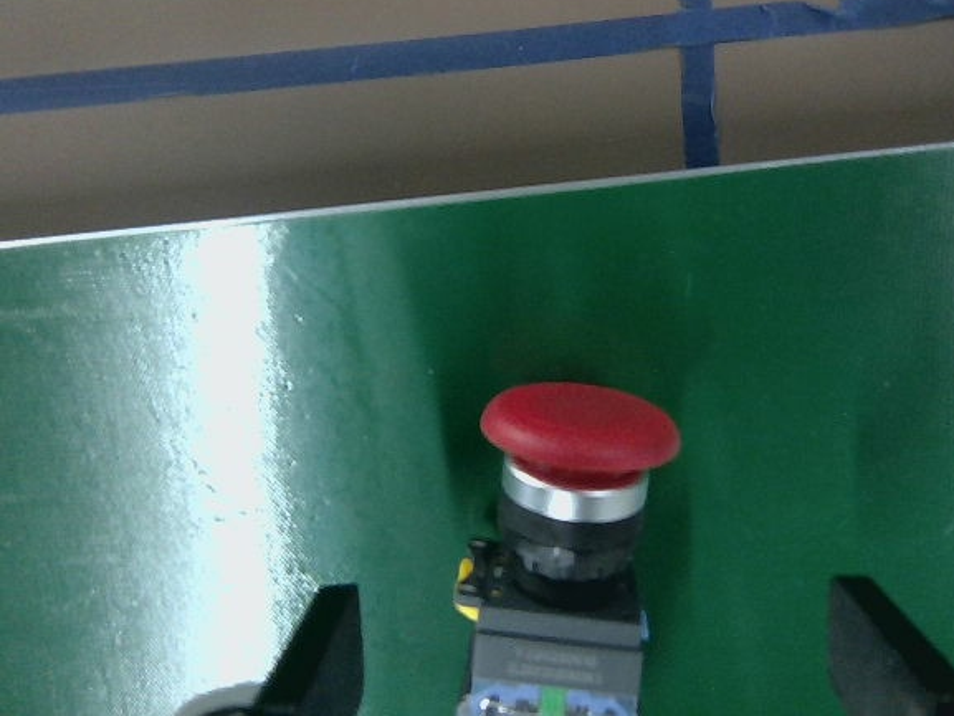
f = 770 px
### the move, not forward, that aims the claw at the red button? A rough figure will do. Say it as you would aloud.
zero centimetres left, three centimetres up

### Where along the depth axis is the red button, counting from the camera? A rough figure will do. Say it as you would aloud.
fifteen centimetres

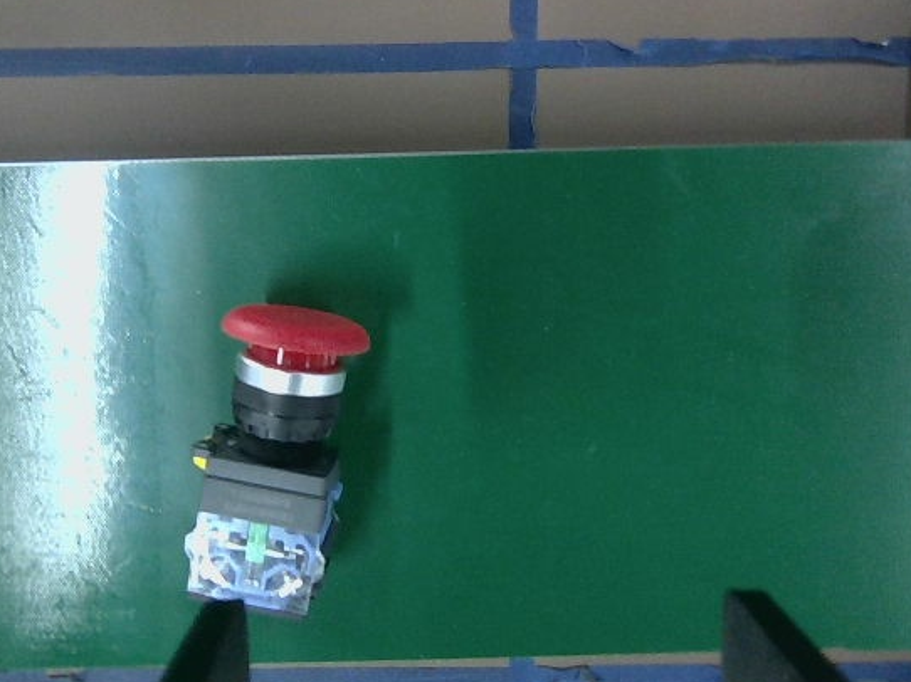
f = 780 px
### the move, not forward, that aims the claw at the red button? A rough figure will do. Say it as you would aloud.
five centimetres left, five centimetres up

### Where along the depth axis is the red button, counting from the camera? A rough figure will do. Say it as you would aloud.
twenty centimetres

